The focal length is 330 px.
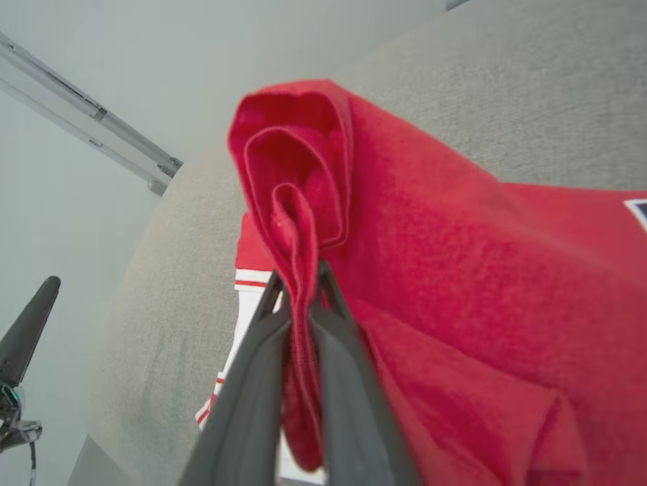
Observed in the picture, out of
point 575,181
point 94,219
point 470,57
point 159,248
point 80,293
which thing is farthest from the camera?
point 94,219

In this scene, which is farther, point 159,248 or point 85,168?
point 85,168

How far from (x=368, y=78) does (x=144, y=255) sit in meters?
0.380

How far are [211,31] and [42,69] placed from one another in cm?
49.1

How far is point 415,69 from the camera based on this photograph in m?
0.304

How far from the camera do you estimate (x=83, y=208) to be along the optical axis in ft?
3.345

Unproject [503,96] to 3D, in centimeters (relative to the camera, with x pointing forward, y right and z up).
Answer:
(22.8, 11.9, 9.6)

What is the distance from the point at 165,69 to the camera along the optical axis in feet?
2.668

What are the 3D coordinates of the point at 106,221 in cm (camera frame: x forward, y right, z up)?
(107.1, -75.0, 7.4)

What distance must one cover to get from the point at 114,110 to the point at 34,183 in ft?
1.096

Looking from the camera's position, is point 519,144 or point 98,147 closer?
point 519,144

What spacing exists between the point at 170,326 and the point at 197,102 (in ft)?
2.521

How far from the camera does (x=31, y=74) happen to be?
0.761 meters

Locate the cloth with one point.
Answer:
[296,223]

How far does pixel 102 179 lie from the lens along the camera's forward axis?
1032 millimetres

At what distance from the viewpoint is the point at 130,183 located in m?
1.087

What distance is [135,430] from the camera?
302mm

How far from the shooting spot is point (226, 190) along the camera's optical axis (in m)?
0.396
